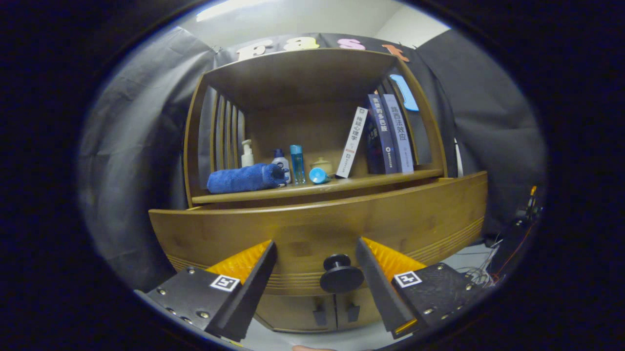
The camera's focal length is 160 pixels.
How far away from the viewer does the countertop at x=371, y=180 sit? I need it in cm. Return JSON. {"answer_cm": 25.9}
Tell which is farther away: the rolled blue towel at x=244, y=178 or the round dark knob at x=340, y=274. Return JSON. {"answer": "rolled blue towel"}
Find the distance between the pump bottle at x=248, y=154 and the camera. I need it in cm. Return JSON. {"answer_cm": 49.8}
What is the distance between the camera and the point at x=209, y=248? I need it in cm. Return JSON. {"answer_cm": 14.4}
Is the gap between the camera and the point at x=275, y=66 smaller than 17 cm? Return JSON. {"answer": false}
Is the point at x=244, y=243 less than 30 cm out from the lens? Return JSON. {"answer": true}
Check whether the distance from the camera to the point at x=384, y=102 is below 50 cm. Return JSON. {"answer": true}
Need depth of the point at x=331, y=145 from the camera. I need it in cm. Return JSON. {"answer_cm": 60.0}
